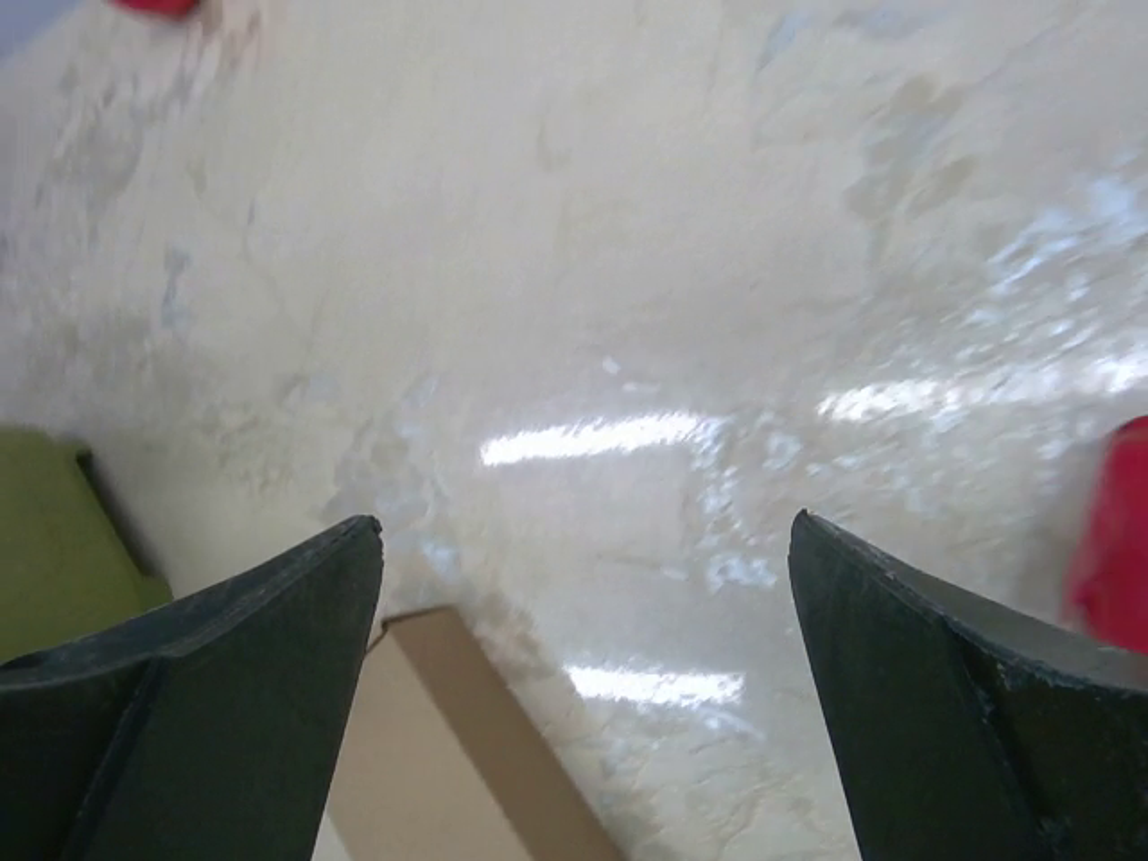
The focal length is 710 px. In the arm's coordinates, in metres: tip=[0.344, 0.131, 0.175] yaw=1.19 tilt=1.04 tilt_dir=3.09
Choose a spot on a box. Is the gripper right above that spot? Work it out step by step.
Box: pixel (449, 775)
Where the gripper would land: (773, 511)
Gap right in the picture ≈ -0.131 m
Gap up in the picture ≈ -0.115 m
Picture right, in the arm's axes = (cos(yaw), sin(yaw)) = (cos(1.19), sin(1.19)) = (0.372, 0.928)
Picture up, in the arm's axes = (-sin(yaw), cos(yaw)) = (-0.928, 0.372)
Move = gap right × picture right + gap up × picture up = -0.131 × (0.372, 0.928) + (-0.115) × (-0.928, 0.372) = (0.058, -0.164) m
Goal = tip + move = (0.344, 0.131) + (0.058, -0.164) = (0.402, -0.033) m
Length of the move = √(0.058² + (-0.164)²) = 0.174 m
Lined up (within 0.02 m)? 0.174 ≥ 0.02, so no
